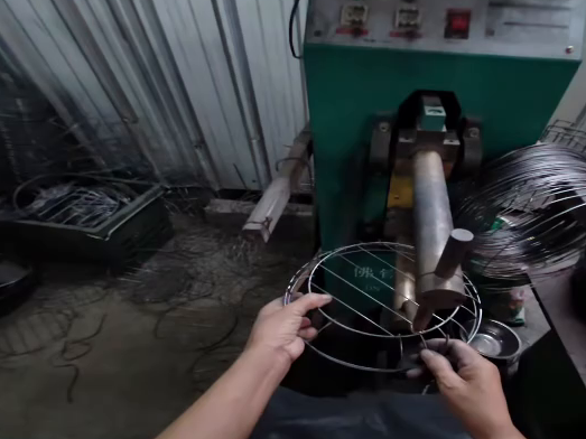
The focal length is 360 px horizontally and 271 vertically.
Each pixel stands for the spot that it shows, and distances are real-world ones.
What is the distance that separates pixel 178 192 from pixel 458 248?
1.320 metres

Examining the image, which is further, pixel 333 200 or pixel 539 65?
pixel 333 200

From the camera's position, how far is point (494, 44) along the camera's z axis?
43.9 cm

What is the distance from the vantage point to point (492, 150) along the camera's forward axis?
51.8 cm

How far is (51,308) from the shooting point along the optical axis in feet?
4.659

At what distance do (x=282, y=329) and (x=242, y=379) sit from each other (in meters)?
0.069

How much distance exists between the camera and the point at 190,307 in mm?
1308

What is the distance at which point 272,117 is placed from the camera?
1.273 meters

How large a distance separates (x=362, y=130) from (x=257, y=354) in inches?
16.98

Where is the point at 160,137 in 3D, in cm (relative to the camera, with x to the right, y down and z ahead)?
(-45.9, -38.1, 147.1)

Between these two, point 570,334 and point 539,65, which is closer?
point 539,65

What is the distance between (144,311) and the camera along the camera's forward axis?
53.12 inches

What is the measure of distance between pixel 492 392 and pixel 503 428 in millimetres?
38

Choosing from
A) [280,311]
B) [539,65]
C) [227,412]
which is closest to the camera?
[227,412]

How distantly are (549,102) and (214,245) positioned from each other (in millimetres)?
1330

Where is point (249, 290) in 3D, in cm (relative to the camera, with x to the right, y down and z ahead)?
(-14.5, 33.3, 127.3)

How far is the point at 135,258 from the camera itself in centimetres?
145.3

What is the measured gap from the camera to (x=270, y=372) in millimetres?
335

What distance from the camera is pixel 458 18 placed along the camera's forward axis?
0.442m

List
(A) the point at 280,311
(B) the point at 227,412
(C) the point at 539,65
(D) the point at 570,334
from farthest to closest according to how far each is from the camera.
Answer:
(D) the point at 570,334 > (C) the point at 539,65 > (A) the point at 280,311 > (B) the point at 227,412

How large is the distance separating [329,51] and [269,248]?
0.994 m

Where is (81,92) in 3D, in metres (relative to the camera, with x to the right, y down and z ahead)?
(-0.650, -0.526, 1.374)
